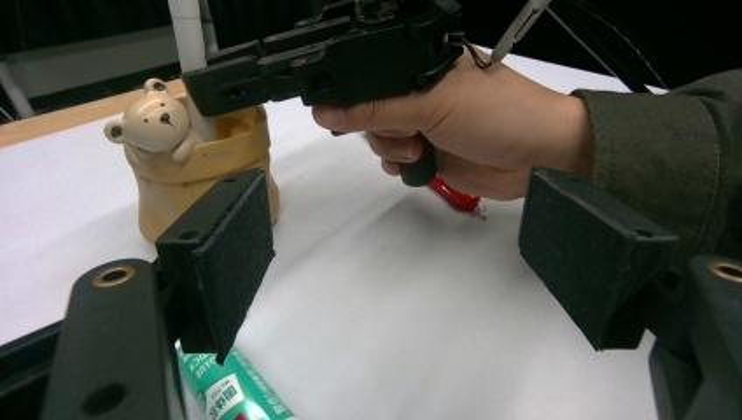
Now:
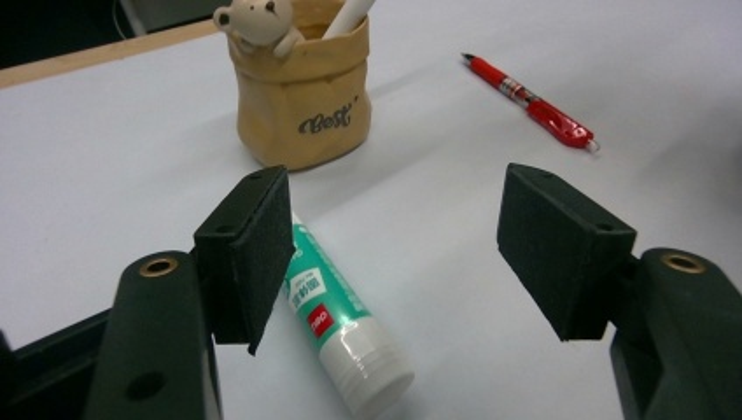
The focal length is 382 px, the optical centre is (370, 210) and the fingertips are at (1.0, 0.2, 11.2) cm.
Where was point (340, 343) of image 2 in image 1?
out of view
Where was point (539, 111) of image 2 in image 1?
[434, 179]
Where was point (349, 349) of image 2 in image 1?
out of view
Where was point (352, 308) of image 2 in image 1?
[273, 412]
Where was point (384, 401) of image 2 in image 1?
out of view
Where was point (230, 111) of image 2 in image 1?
[130, 203]
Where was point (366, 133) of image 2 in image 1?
[277, 214]
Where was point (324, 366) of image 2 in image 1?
out of view
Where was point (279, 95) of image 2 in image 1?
[181, 194]
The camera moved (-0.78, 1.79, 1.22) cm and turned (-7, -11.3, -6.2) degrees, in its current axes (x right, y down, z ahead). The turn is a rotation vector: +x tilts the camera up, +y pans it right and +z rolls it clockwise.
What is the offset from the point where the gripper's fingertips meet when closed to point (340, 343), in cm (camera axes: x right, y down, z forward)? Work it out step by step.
In image 1: out of view, so can't triangulate
Depth ≈ 13.4 cm
Right of the camera = (x - centre x) · depth / focal length = (340 - 370) · 13.4 / 382 = -1.1 cm
Down from the camera = (y - centre y) · depth / focal length = (343 - 210) · 13.4 / 382 = 4.7 cm
Offset = (right, down, depth) - fingertips = (-1.1, 4.7, 13.4) - (1.0, 0.2, 11.2) = (-2.1, 4.5, 2.2) cm
Between the fingers? no
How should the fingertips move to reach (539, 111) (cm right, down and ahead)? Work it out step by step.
In image 1: (434, 179)
Lens distortion: small
With the camera's turn undone = (434, 179) rotated by (7, 11.3, 6.2) degrees = (523, 140)
Disparity in y = 140 - 111 = 29 px
Pixels from centre = 140 - 210 = -70 px
Depth = (focal length · move down - pixels from centre · move ahead) / disparity = (382 · 1.79 - (-70) · 1.22) / 29 = (683.78 - (-85.4)) / 29 = 769.18 / 29 = 26.5 cm
Right of the camera ≈ 11.8 cm
Down from the camera ≈ -7.0 cm
Offset = (right, down, depth) - fingertips = (11.8, -7.0, 26.5) - (1.0, 0.2, 11.2) = (10.8, -7.2, 15.3) cm
Between the fingers? no
